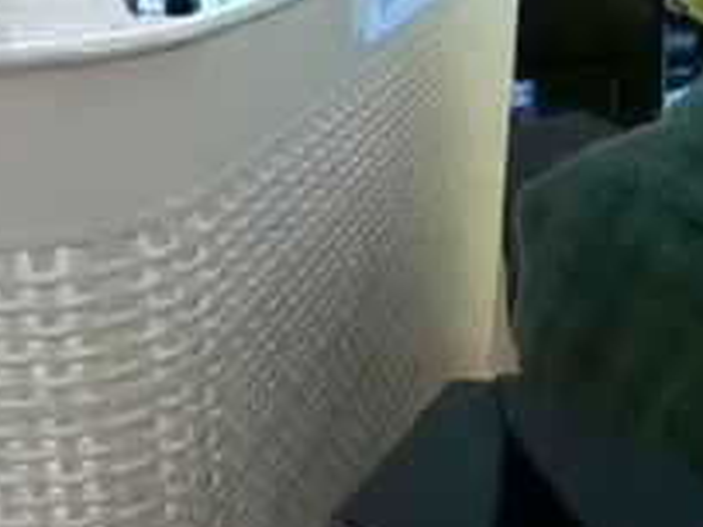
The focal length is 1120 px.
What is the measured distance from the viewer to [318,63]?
0.606ft

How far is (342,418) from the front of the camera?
9.15 inches

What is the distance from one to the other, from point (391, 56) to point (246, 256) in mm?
76

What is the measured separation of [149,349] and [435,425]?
6.9cm

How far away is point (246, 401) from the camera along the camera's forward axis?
0.18m

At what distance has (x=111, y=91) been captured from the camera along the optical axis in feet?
0.43

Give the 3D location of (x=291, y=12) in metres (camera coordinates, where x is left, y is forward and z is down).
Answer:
(0.009, 0.169, -0.038)

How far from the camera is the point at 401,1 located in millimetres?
229

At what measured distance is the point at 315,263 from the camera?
0.654 feet

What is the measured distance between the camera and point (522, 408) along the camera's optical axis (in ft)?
0.31

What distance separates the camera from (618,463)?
0.08m

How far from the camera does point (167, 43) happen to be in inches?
5.28

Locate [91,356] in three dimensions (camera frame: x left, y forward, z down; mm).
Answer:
(34, 147, 12)

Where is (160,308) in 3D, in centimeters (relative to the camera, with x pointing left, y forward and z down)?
(2.5, 14.9, 0.6)
